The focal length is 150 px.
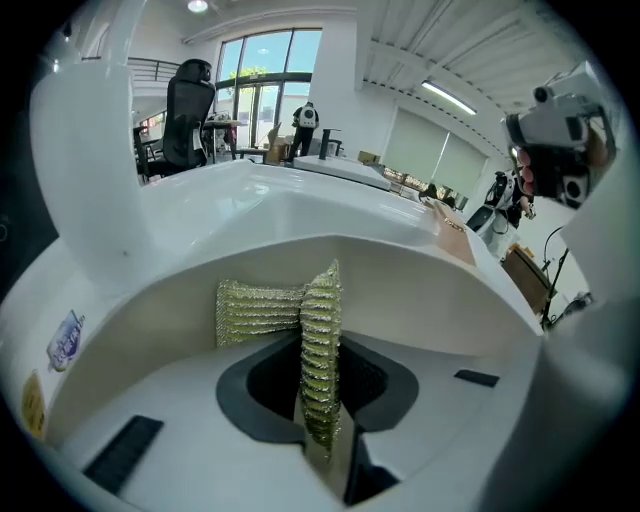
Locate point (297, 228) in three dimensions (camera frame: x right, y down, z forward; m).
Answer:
(-0.026, -0.041, 0.216)

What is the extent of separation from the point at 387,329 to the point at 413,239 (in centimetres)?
14.1

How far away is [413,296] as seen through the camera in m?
0.107

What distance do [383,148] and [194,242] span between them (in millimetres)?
4670

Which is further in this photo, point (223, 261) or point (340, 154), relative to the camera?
point (340, 154)

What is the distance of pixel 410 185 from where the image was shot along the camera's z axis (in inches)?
135.80

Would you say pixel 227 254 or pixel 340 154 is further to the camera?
pixel 340 154

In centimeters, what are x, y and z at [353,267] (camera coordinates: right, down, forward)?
(2.7, 0.8, 10.5)

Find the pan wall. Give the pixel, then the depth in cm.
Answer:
(420, 291), 10.5 cm

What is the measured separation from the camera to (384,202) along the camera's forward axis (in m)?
0.214

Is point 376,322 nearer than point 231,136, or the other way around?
point 376,322

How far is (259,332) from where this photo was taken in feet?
0.314

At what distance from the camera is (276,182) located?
0.208 m

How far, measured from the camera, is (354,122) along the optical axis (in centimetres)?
299.7

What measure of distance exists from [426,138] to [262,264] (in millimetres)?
5139

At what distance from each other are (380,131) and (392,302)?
4642mm

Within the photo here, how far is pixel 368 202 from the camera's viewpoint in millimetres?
208

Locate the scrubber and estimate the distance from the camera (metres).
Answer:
(320, 351), 0.079 metres

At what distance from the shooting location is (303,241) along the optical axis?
9.2 cm
